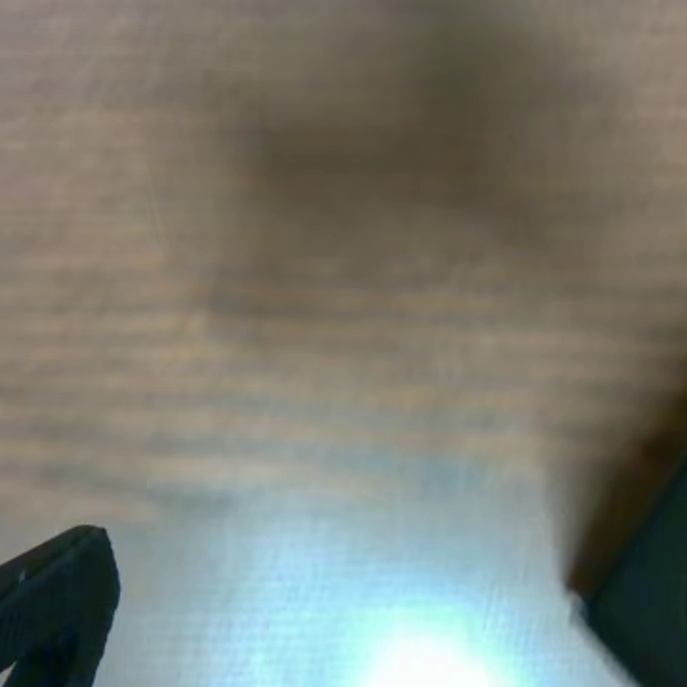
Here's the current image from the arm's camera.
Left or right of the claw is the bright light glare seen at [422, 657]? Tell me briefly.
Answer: Right, judging by the image.
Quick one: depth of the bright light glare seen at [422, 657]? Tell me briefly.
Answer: That's 215 mm.
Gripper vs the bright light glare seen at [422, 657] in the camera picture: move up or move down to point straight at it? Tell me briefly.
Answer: The answer is down.
